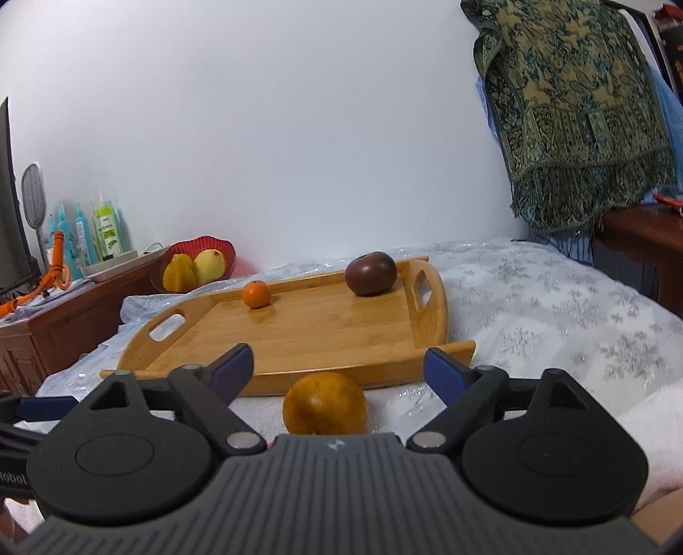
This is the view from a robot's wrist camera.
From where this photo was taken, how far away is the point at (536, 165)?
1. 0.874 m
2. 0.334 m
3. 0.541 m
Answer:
3. 0.541 m
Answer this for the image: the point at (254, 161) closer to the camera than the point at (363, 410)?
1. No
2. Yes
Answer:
1. No
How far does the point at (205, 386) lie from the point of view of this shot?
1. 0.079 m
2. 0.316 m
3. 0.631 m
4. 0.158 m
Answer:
1. 0.079 m
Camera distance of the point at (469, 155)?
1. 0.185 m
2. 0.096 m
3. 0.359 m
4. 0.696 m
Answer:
4. 0.696 m
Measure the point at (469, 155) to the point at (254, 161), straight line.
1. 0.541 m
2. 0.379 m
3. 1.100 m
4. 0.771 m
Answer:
1. 0.541 m
